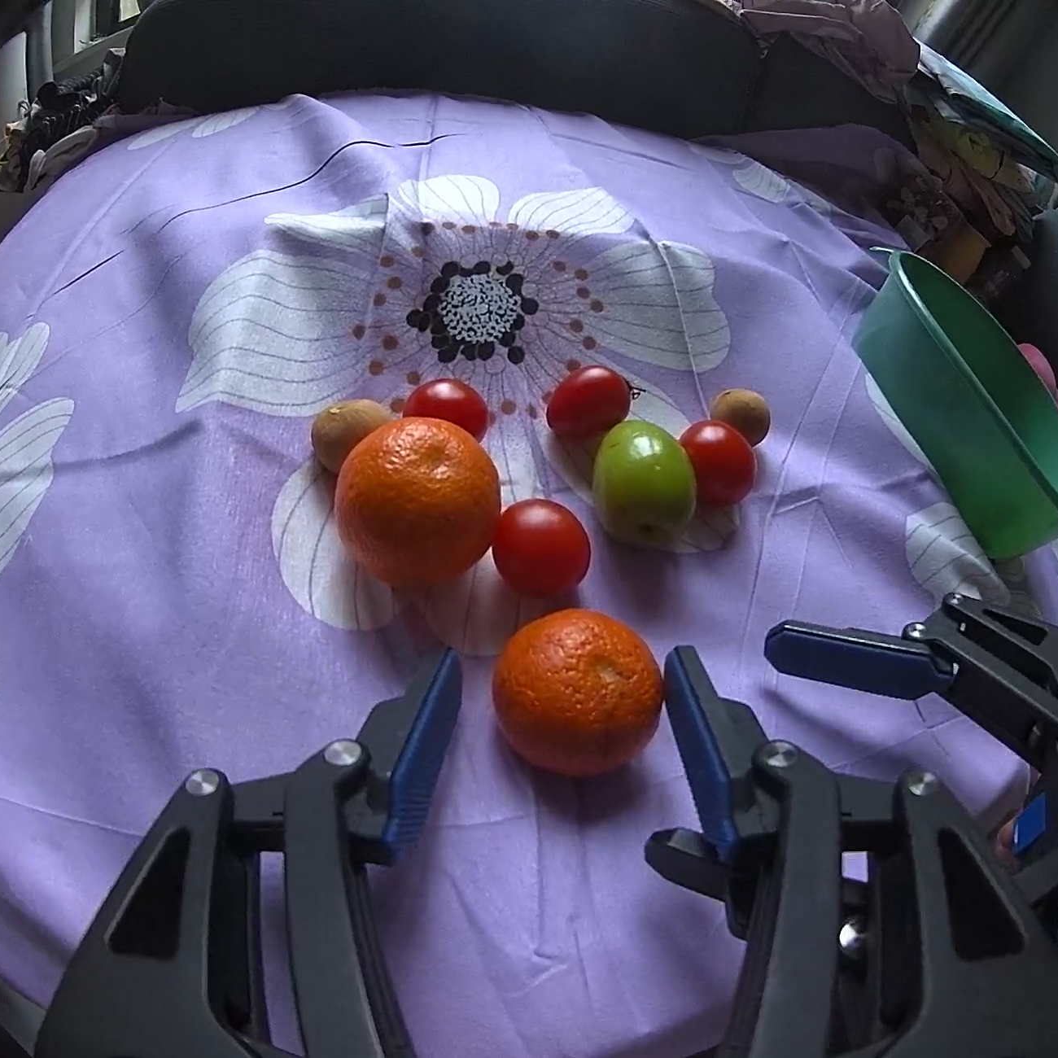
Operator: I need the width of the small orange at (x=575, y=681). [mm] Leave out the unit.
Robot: 40
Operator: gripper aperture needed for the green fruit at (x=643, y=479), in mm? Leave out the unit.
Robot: 32
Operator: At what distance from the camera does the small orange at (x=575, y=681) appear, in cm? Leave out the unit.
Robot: 10.6
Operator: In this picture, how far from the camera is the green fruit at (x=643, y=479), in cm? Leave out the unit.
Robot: 14.7
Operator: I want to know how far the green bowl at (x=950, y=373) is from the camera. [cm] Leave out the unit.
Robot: 16.5
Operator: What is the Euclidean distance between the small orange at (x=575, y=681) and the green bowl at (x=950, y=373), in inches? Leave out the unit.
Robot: 8.1
